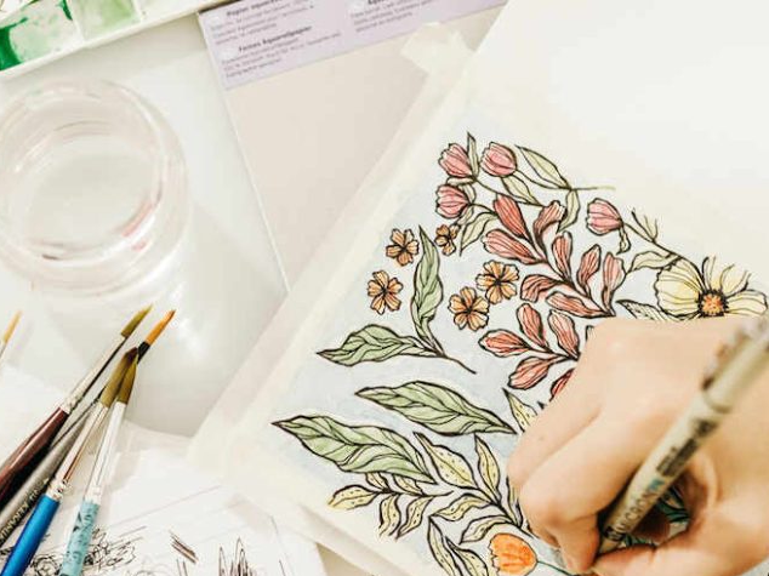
the round container located at (84, 189)–the surface at (677, 43) distance ... 20 centimeters
the surface at (545, 564)–the surface at (622, 140) distance ... 14 centimeters
the round container located at (84, 189) distance to camera ... 46 centimeters
measured depth of the surface at (545, 564) ... 43 centimeters
the surface at (677, 43) z distance from camera ... 44 centimeters
measured depth of the surface at (571, 301) ... 44 centimeters
